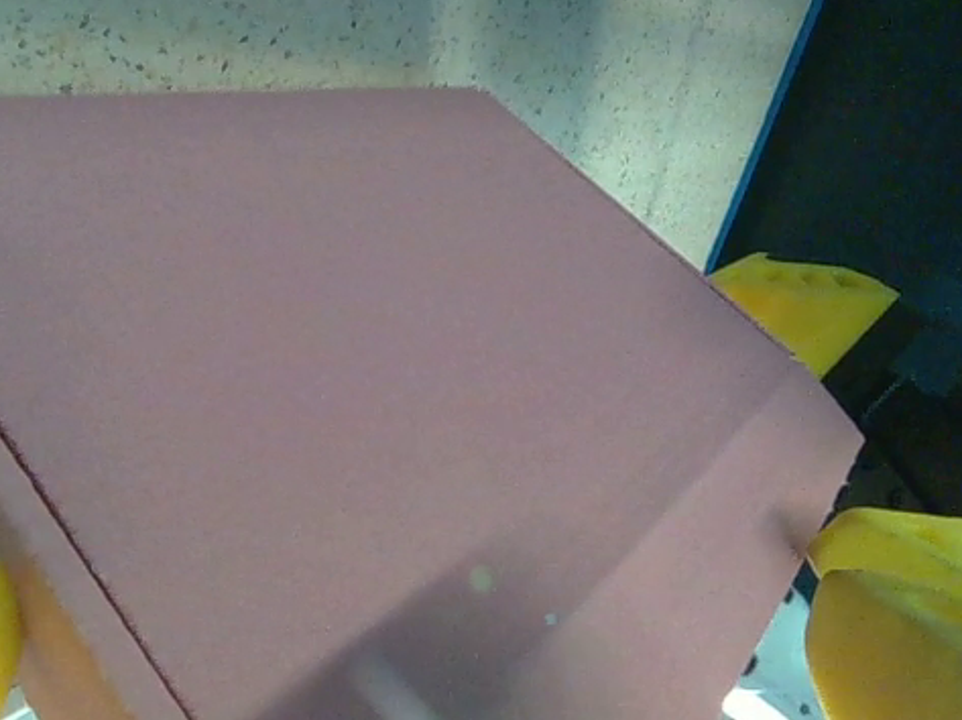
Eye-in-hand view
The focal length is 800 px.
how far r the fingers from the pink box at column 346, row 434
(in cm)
2.8 cm
